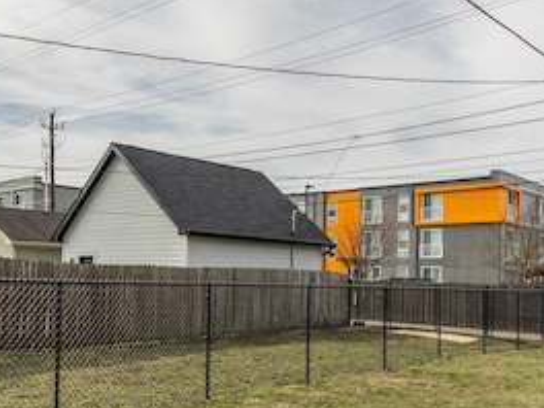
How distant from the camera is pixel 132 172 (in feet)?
66.1

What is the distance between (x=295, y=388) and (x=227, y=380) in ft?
4.06

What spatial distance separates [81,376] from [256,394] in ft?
10.2

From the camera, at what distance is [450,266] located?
149 ft

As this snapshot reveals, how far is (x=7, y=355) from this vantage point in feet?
38.4

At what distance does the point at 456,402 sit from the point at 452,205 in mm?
38828

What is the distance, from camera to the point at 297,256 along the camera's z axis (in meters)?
23.1

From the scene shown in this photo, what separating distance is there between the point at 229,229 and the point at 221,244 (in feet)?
1.83

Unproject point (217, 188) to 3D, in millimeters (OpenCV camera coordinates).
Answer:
(-1979, -503, 22791)

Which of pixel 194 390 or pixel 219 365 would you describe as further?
pixel 219 365

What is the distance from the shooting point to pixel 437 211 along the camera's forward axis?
4671 cm

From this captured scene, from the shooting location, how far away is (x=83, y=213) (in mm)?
22358

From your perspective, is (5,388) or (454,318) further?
(454,318)

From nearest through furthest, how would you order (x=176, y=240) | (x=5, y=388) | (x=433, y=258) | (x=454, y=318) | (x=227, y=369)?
(x=5, y=388)
(x=227, y=369)
(x=176, y=240)
(x=454, y=318)
(x=433, y=258)

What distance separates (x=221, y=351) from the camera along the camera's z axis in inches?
534

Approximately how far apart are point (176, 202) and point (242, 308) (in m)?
4.23

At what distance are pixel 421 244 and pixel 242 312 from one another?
31996 mm

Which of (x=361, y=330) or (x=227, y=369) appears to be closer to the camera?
(x=227, y=369)

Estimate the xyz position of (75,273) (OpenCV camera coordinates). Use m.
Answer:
(-4.36, 1.54, 13.91)

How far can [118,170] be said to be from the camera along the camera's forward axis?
69.3ft

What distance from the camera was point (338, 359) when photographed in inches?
501

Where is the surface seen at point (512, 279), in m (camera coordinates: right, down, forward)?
(16.15, 5.20, 44.28)

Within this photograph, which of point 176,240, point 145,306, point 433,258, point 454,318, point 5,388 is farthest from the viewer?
point 433,258
